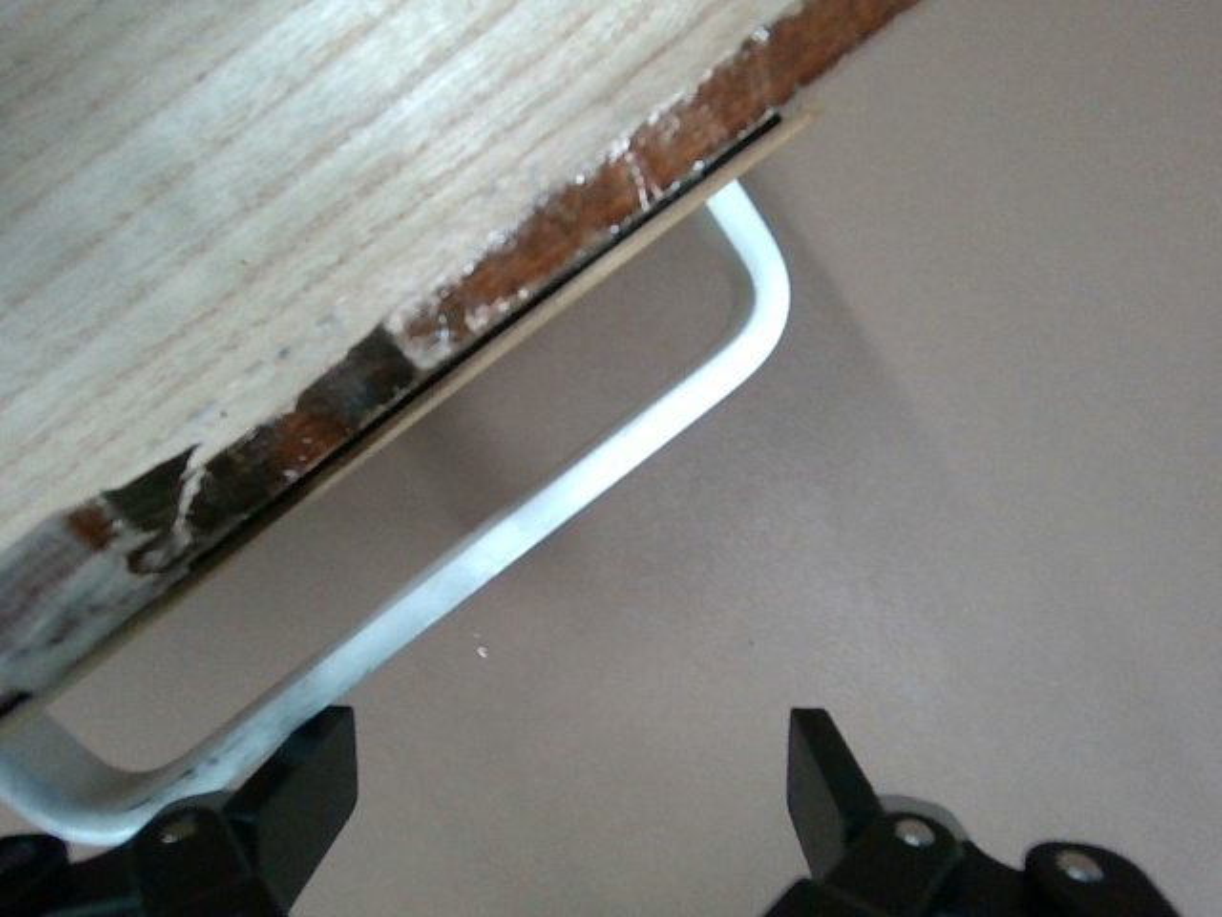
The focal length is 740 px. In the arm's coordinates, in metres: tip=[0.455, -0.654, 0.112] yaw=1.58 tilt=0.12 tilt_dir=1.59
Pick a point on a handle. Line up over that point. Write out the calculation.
Handle: pixel (573, 488)
Going straight down, the gripper lands at: (551, 601)
Gap right in the picture ≈ 0.002 m
Gap up in the picture ≈ 0.059 m
Picture right, in the arm's axes = (cos(yaw), sin(yaw)) = (cos(1.58), sin(1.58)) = (-0.009, 1.000)
Picture up, in the arm's axes = (-sin(yaw), cos(yaw)) = (-1.000, -0.009)
Move = gap right * picture right + gap up * picture up = 0.002 * (-0.009, 1.000) + 0.059 * (-1.000, -0.009) = (-0.059, 0.001) m
New position = tip + move = (0.455, -0.654) + (-0.059, 0.001) = (0.396, -0.653) m
Distance to move = sqrt((-0.059)^2 + 0.001^2) = 0.059 m
Lined up before the move (within 0.02 m)? 0.059 >= 0.02, so no
